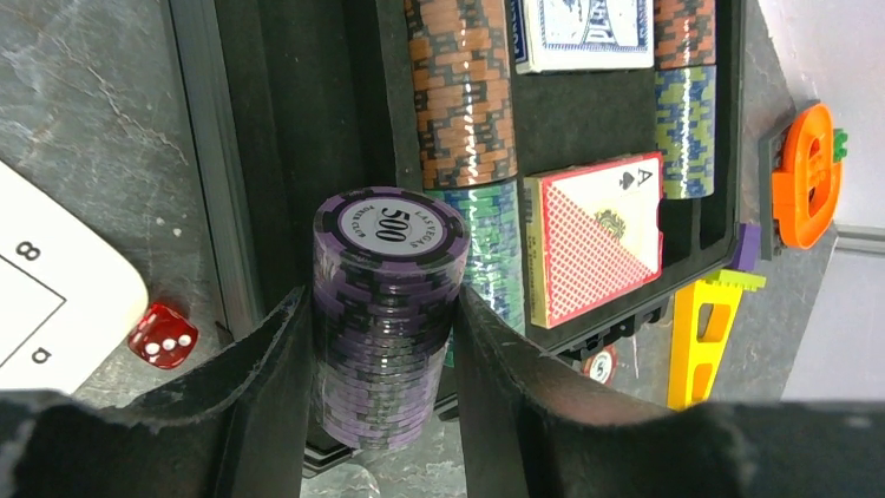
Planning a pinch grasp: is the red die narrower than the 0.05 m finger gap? yes
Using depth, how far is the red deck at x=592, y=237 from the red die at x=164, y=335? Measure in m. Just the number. 0.179
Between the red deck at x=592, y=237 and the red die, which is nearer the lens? red die
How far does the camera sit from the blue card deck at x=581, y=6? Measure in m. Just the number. 0.210
